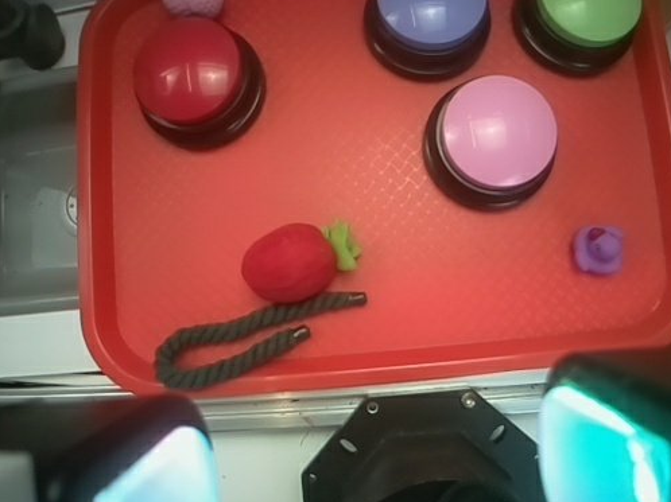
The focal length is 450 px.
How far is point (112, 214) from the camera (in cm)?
29.3
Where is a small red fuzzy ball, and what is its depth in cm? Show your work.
Pixel: (289, 263)
Edge pixels: (248, 285), (330, 245)
Span in pixels = sqrt((330 - 248)^2 + (285 - 245)^2) = 91 px
Actual span ≈ 5.4 cm
Depth = focal length * actual span / span in pixels = 450 * 5.4 / 91 = 26.7 cm
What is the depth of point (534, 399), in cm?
28.6
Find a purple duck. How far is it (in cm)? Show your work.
Pixel: (598, 249)
Edge pixels: (597, 226), (597, 275)
Span in pixels = 275 - 226 = 49 px
Actual span ≈ 3.1 cm
Depth = focal length * actual span / span in pixels = 450 * 3.1 / 49 = 28.5 cm
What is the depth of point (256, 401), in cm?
28.2
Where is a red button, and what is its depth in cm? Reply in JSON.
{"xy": [189, 69], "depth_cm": 26.5}
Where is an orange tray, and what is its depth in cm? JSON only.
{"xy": [515, 300], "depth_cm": 29.4}
